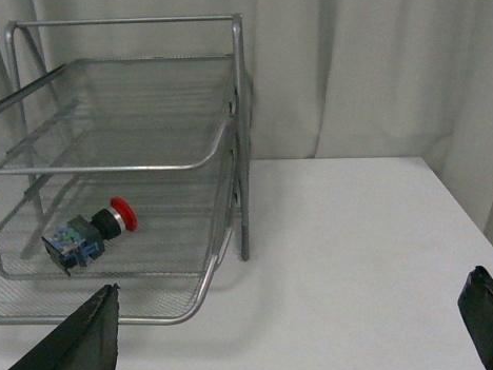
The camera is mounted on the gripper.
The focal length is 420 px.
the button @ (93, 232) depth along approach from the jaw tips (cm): 23.0
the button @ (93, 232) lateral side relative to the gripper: left
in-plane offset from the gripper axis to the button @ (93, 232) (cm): left: 14.0; down: 14.9
